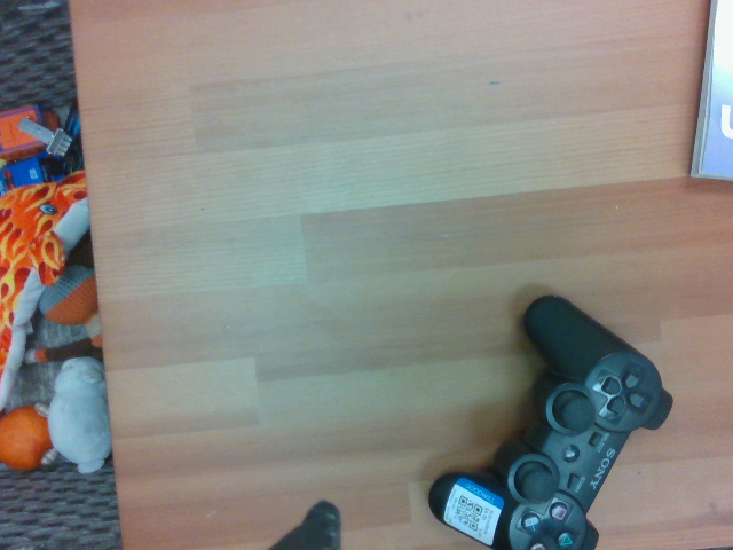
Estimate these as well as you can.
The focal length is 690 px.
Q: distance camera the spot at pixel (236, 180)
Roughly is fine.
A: 467 millimetres.
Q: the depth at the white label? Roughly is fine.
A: 408 millimetres.
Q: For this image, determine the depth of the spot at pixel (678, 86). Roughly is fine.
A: 465 millimetres.
